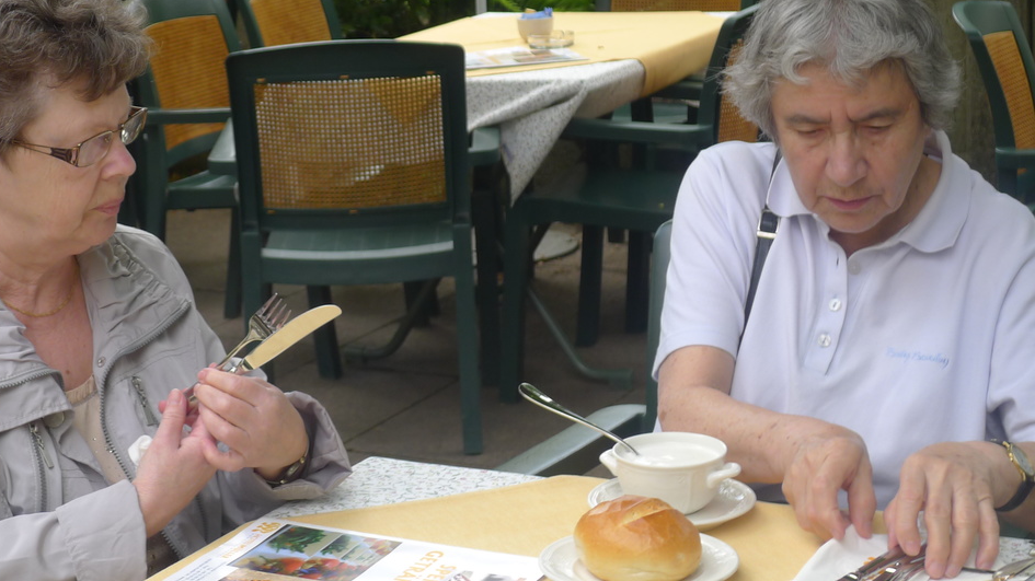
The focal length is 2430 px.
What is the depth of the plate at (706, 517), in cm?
226.7
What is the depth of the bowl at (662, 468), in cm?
226.1
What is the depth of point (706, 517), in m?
2.256
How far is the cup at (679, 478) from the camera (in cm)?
226.1
